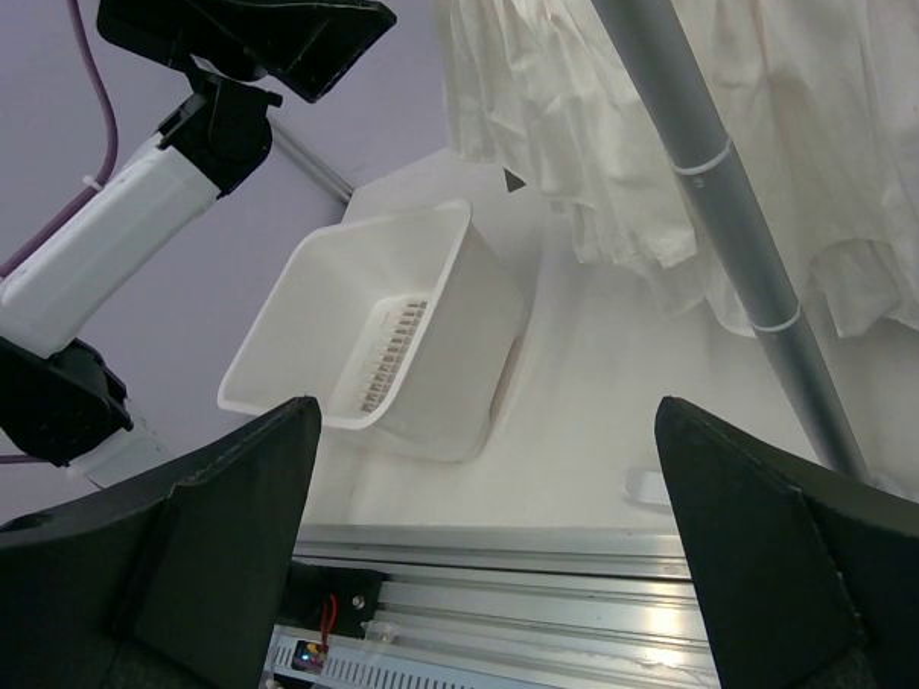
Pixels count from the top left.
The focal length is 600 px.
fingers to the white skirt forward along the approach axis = 150 mm
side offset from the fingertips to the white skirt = 139 mm right
